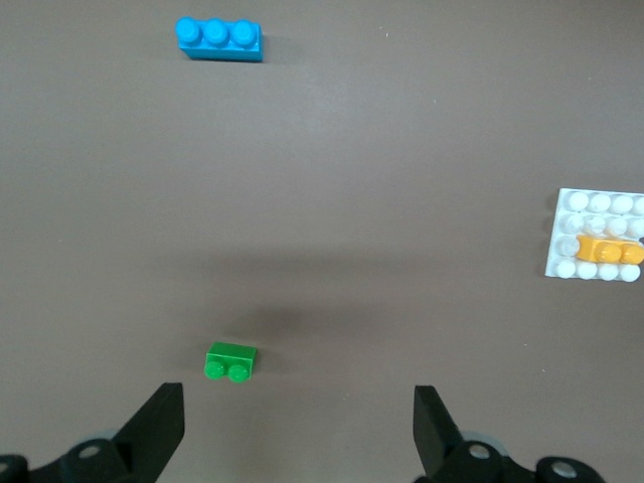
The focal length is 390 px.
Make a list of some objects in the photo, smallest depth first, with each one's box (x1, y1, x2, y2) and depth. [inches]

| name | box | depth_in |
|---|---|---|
| blue toy brick | [175, 17, 263, 62] | 17.2 |
| orange toy brick | [577, 235, 644, 265] | 20.3 |
| green toy brick | [204, 342, 257, 383] | 20.8 |
| white toy baseplate | [545, 188, 644, 282] | 21.1 |

